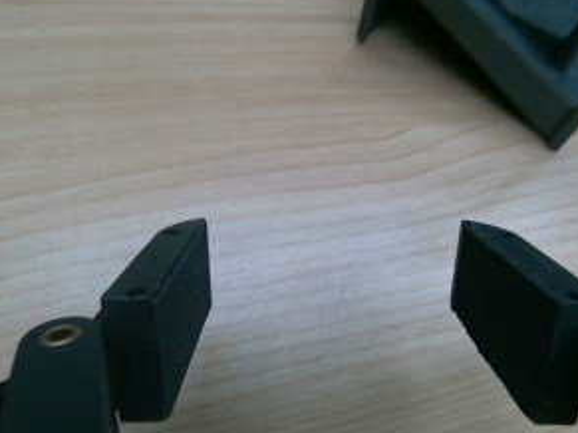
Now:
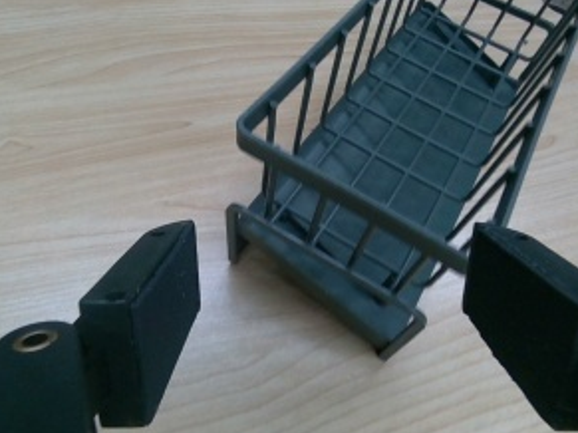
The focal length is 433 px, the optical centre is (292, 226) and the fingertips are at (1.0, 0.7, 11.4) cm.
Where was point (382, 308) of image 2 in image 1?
[560, 76]
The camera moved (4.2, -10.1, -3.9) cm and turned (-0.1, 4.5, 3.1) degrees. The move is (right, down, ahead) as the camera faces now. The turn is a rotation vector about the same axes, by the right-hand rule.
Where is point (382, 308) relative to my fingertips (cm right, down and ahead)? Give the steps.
Same point in image 1: (560, 76)
Lens distortion: small
Corrected for the turn = (560, 76) rotated by (0.1, -4.5, -3.1) degrees = (507, 69)
Shift in y = 69 − 308 = -239 px
Pixels from centre = 69 − 226 = -157 px
Depth = (focal length × move down − pixels from centre × move ahead) ÷ shift = (433 × (-10.1) − (-157) × (-3.9)) ÷ (-239) = (-4373.3 − 612.3) ÷ (-239) = -4985.6 ÷ (-239) = 20.9 cm
Right of the camera = (x − centre x) × depth ÷ focal length = (382 − 292) × 20.9 ÷ 433 = 4.3 cm
Down from the camera = (y − centre y) × depth ÷ focal length = (308 − 226) × 20.9 ÷ 433 = 4.0 cm
Offset = (right, down, depth) − fingertips = (4.3, 4.0, 20.9) − (1.0, 0.7, 11.4) = (3.3, 3.3, 9.5) cm
Between the fingers? no
